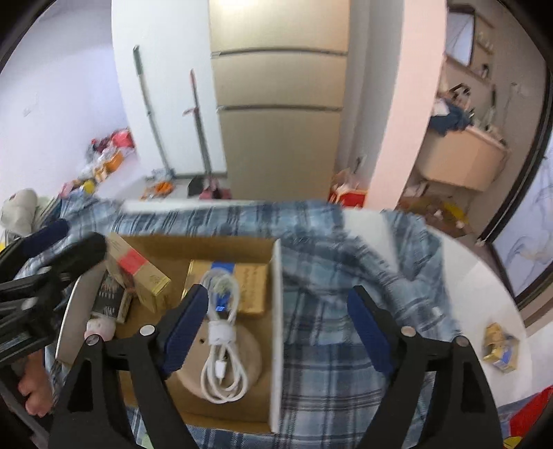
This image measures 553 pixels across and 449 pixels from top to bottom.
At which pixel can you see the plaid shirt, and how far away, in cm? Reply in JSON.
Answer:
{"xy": [349, 276], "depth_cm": 21.5}

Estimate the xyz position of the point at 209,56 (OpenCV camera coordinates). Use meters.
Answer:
(-0.410, -1.081, 0.935)

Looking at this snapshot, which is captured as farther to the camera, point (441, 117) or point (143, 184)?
point (143, 184)

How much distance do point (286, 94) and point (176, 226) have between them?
71.3 centimetres

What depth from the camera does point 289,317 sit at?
20.7cm

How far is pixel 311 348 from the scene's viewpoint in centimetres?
18.2

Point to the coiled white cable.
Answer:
(223, 342)

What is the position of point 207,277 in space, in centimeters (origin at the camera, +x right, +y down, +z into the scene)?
(-6.2, 4.3, 18.5)

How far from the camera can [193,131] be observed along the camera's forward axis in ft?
4.43

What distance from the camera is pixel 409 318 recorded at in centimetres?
15.1

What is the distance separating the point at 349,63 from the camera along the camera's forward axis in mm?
949

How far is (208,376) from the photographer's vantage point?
5.54 inches

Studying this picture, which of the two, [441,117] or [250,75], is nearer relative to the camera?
[250,75]

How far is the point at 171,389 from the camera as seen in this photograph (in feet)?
0.47

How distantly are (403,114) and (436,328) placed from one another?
101.4 centimetres

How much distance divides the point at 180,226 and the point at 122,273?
0.13m

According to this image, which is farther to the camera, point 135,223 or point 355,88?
point 355,88

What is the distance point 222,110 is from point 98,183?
2.03 m

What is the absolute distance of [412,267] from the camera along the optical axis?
0.759 feet
